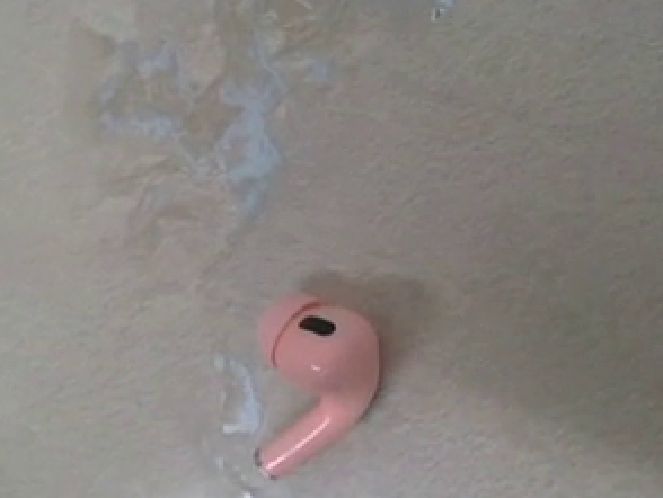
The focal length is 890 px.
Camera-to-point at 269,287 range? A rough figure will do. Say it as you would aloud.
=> Fifteen centimetres
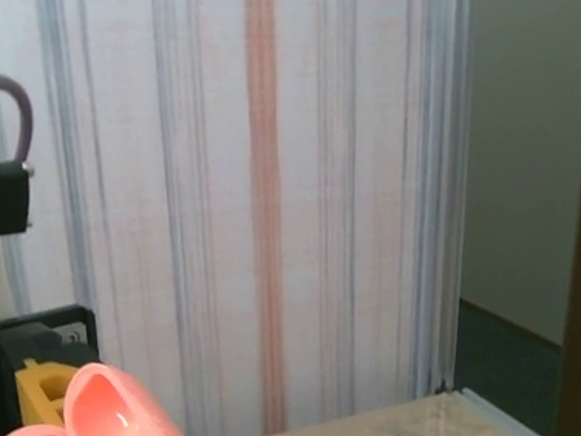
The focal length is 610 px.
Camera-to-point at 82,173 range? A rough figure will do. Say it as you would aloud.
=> Sixty-six centimetres
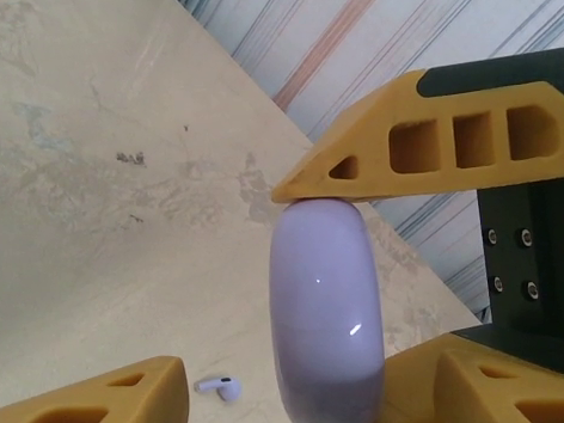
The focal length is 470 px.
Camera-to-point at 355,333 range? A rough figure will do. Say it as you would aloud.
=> Eight centimetres
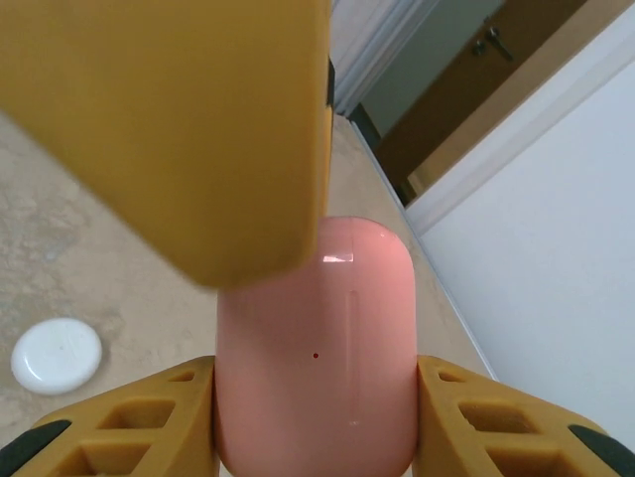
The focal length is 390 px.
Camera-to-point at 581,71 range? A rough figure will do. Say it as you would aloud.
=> Fifty-five centimetres
